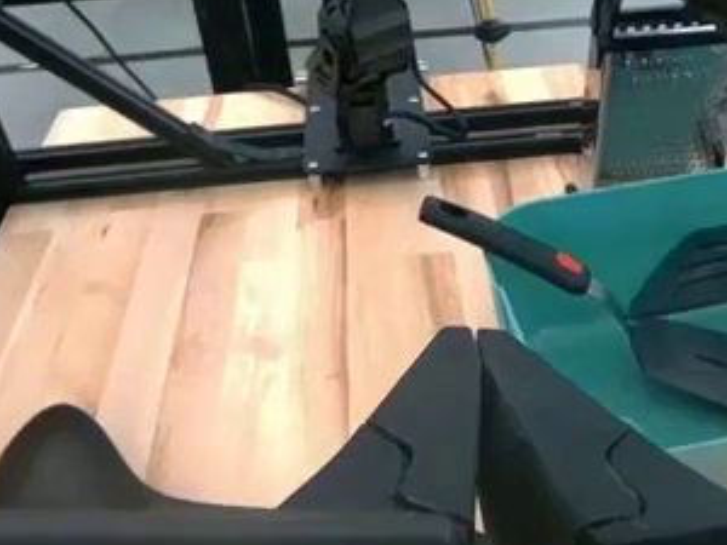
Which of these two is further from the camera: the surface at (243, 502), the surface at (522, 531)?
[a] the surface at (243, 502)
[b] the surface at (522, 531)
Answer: a
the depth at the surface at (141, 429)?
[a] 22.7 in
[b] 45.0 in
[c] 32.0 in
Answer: a
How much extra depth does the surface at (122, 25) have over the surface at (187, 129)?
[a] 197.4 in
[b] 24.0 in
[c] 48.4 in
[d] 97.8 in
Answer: d
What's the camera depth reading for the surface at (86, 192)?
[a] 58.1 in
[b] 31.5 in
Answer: b
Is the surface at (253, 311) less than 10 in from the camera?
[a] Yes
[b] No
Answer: b
